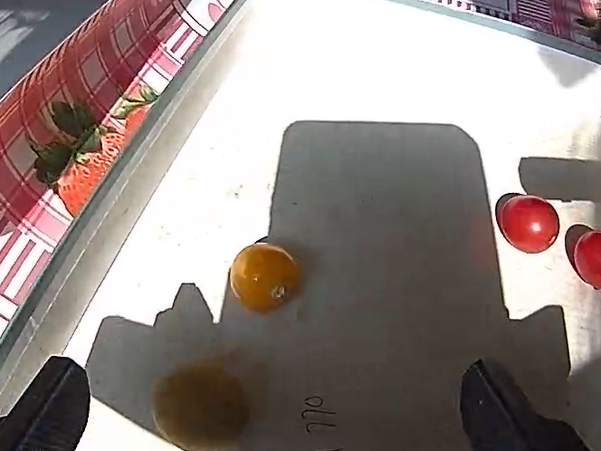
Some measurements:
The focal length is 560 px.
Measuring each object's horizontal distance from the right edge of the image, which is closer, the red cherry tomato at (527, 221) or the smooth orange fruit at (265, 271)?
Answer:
The red cherry tomato.
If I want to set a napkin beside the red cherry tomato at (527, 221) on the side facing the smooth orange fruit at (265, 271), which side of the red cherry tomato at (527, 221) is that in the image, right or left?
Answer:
Left.
